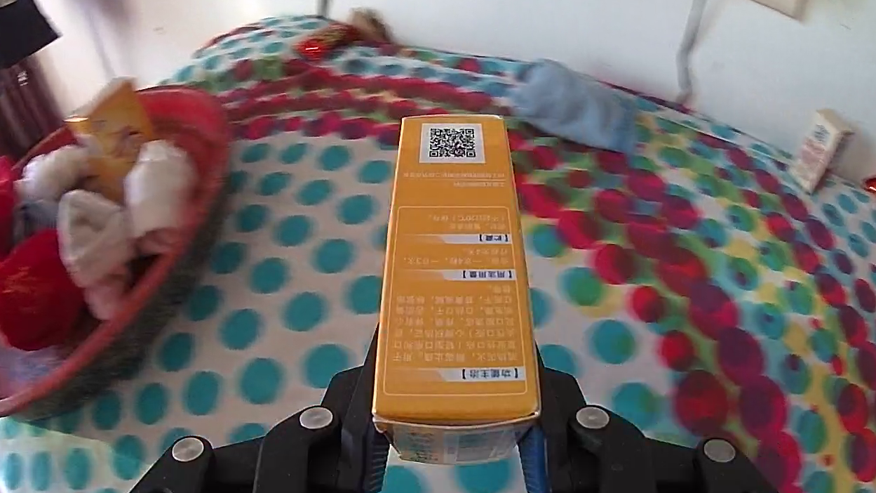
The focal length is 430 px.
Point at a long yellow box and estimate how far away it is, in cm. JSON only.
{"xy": [456, 394], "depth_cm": 7.4}
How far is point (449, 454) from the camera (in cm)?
8.8
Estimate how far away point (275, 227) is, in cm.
24.8
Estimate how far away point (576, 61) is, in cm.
35.2
